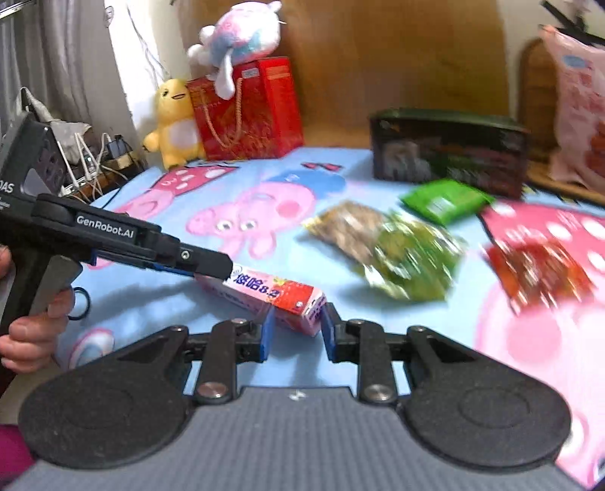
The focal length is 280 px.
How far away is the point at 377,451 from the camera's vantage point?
1.59 inches

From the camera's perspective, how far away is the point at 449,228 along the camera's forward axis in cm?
22.9

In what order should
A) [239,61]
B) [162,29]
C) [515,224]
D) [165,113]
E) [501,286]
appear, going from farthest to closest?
[162,29] > [165,113] > [239,61] > [515,224] > [501,286]

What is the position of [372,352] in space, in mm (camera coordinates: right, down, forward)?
(21, 31, 74)

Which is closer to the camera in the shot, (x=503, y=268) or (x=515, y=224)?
(x=503, y=268)

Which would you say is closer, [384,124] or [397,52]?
[384,124]

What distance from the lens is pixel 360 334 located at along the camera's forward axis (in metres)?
0.086

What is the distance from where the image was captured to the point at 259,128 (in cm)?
49.6

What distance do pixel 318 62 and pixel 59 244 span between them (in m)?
0.522

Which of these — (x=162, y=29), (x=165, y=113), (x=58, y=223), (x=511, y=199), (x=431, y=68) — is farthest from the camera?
(x=162, y=29)

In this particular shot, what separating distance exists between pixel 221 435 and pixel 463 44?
514mm

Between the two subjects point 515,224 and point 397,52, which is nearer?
point 515,224

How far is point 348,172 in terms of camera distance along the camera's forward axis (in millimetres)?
383

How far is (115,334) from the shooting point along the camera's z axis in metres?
0.195

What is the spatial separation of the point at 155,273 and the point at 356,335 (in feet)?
0.761

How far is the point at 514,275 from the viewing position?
6.20 inches

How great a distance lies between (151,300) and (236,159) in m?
0.408

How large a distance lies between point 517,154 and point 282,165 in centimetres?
35.7

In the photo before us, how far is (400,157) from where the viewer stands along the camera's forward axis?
313 mm

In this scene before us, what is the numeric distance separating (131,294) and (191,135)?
1.490ft

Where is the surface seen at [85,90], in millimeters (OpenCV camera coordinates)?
(-827, -600, 742)

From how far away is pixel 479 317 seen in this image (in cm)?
14.6

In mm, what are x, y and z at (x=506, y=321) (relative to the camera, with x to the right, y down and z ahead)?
(133, 49, 136)
